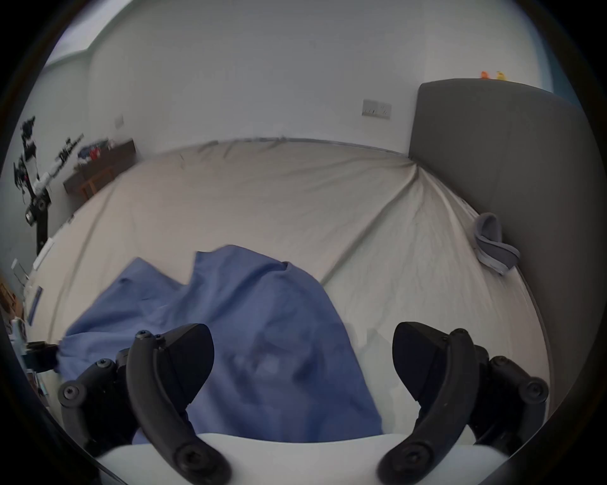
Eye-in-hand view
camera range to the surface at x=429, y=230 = 34.1 cm.
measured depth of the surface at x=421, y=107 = 66.4 cm.
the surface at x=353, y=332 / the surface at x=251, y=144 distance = 101.6 cm.
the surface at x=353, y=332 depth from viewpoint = 19.1 cm.
